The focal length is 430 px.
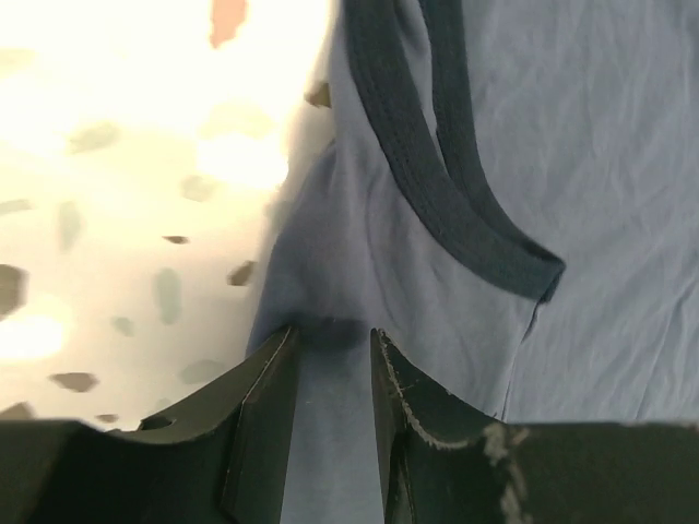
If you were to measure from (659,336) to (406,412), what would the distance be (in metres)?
0.235

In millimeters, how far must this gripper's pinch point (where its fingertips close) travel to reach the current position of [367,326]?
14

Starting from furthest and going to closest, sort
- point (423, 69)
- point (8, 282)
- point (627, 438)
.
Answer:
point (423, 69)
point (8, 282)
point (627, 438)

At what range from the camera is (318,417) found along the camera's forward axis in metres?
0.156

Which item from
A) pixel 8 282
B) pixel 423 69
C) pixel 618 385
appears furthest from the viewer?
pixel 618 385

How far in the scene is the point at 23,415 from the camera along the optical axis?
0.121 m

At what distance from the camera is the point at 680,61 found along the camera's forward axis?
196 millimetres

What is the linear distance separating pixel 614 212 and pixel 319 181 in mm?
147

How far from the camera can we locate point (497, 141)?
0.159 metres

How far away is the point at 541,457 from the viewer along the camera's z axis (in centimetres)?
3.2

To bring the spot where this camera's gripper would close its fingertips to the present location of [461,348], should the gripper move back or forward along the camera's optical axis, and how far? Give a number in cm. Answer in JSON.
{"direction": "forward", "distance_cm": 2.8}

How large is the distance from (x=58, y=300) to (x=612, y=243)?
224mm

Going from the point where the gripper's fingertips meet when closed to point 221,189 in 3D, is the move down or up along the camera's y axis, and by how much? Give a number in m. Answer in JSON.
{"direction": "up", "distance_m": 0.048}

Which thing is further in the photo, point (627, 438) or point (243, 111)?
point (243, 111)

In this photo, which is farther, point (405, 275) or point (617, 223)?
point (617, 223)

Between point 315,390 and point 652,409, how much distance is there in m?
0.237

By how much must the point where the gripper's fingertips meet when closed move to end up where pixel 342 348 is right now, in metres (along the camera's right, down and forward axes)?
(0.003, 0.005, 0.004)

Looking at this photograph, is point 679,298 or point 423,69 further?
point 679,298

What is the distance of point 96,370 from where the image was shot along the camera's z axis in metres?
0.127

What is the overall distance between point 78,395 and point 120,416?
0.046 ft

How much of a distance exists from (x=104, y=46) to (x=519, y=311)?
173 mm

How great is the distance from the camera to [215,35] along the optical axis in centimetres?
12.1

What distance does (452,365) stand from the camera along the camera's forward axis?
178 mm

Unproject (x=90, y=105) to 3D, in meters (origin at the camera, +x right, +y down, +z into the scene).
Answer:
(-0.071, -0.043, 0.112)

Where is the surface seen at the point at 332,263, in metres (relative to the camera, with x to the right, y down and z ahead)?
(-0.008, -0.001, 0.140)

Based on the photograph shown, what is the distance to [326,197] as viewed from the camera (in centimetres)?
13.5

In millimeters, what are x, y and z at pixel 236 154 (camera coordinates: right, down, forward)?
(-37, -34, 130)
